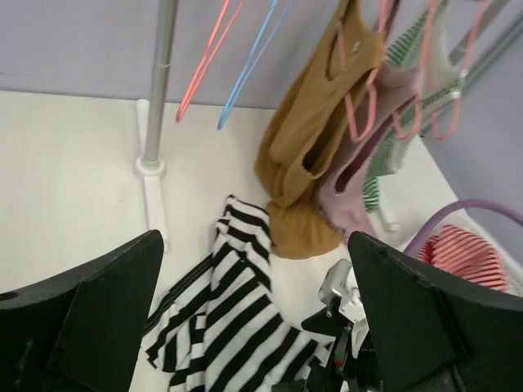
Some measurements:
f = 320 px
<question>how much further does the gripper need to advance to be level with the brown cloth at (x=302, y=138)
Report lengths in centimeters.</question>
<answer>34.6</answer>
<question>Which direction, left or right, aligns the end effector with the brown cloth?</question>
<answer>right</answer>
